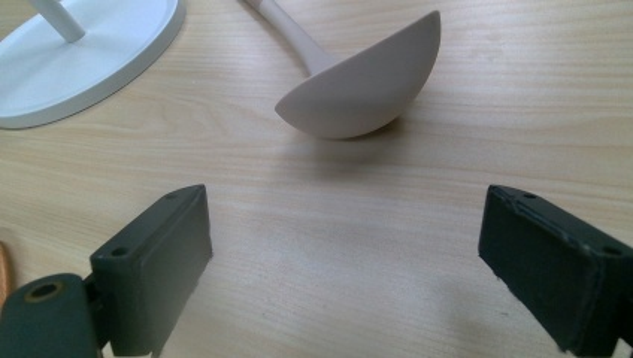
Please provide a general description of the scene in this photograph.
A pale ladle rests on a light wood-grain surface, in front of two dark gripper fingers. Part of a round white base with an upright post is visible in the upper left corner. A small portion of an orange-brown object appears at the left edge.
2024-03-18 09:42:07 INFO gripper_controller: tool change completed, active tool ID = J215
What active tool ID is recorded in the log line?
The recorded active tool ID is J215.
If you measured from the camera, how much farther would the surface at 42,42 be than the pale ladle bowl @ 362,82?
7.2 inches
Looking at this photo, what's the depth of the surface at 199,158?
7.7 inches
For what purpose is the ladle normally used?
Scooping and serving soup or other liquids.
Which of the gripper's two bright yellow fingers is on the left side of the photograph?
Neither; both fingers are dark, not yellow.
